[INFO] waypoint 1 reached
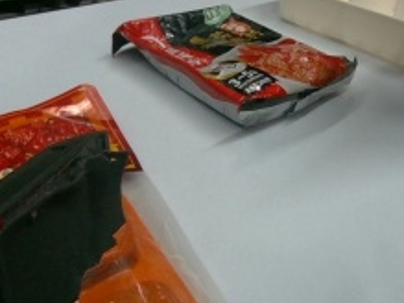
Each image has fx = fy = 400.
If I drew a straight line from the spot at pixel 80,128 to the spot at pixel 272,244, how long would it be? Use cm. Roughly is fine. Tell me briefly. Approximately 15 centimeters.
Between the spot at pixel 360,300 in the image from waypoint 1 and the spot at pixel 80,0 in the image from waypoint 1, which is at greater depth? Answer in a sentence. The spot at pixel 80,0 in the image from waypoint 1 is more distant.
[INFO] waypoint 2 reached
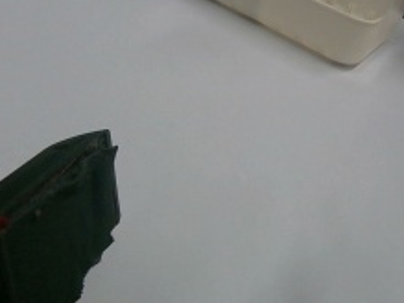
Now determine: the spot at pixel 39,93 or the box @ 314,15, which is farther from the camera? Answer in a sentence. The box @ 314,15 is further.
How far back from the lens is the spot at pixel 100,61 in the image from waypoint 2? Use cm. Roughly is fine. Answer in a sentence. The camera is 31 centimeters from the spot at pixel 100,61 in the image from waypoint 2.
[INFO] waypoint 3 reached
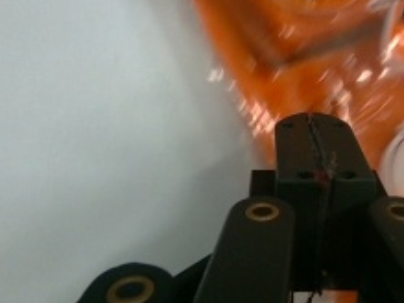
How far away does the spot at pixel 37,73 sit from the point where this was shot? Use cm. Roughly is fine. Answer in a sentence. I'd estimate 15 centimeters.
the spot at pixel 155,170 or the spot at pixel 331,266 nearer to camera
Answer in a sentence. It looks like the spot at pixel 331,266 is nearer.
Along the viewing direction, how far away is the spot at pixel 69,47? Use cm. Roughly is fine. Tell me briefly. Roughly 15 centimeters from the viewpoint.
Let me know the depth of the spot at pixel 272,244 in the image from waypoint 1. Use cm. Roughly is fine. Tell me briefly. Roughly 22 centimeters.
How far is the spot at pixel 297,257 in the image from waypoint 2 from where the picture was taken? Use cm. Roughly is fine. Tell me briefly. About 21 centimeters from the camera.
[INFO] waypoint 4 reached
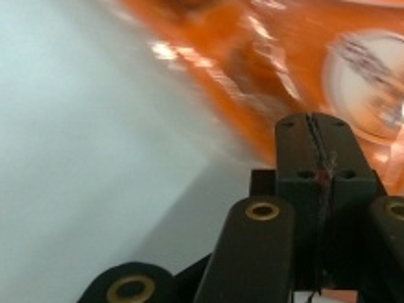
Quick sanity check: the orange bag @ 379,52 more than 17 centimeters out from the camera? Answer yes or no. no
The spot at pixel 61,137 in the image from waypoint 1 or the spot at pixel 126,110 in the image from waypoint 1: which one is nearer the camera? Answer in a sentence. It looks like the spot at pixel 61,137 in the image from waypoint 1 is nearer.
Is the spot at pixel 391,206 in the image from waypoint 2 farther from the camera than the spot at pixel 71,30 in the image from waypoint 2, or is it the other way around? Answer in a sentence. That would be the spot at pixel 71,30 in the image from waypoint 2.
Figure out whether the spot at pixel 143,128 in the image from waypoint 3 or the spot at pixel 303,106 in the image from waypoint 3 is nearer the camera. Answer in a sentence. The spot at pixel 303,106 in the image from waypoint 3 is in front.
